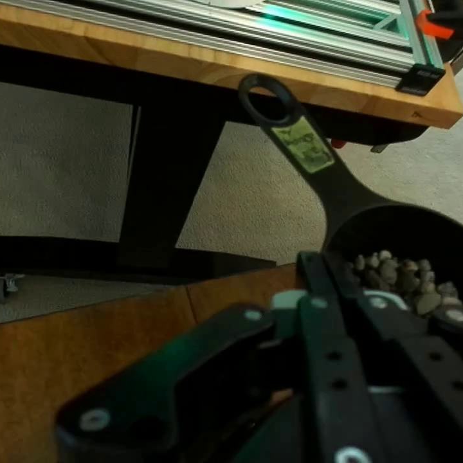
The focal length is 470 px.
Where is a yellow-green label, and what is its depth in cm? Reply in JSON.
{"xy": [298, 137], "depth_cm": 18.6}
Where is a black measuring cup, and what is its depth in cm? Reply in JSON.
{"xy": [373, 224], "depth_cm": 18.2}
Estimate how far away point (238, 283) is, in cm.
31.5
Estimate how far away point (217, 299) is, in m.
0.30
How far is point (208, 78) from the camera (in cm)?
46.8
